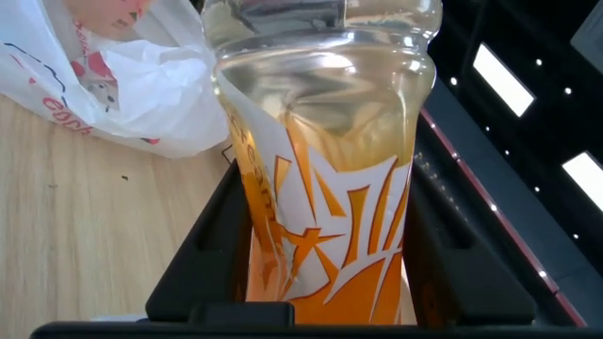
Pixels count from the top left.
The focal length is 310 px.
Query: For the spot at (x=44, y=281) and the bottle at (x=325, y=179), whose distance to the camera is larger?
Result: The spot at (x=44, y=281)
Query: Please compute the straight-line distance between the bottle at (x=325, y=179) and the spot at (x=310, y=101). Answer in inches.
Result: 0.8 in
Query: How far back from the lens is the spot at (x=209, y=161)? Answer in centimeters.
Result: 44.9 cm
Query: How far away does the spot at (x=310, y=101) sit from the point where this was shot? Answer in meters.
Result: 0.077 m
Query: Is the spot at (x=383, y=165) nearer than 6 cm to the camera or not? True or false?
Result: False
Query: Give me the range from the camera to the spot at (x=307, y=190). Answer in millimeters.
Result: 79 mm
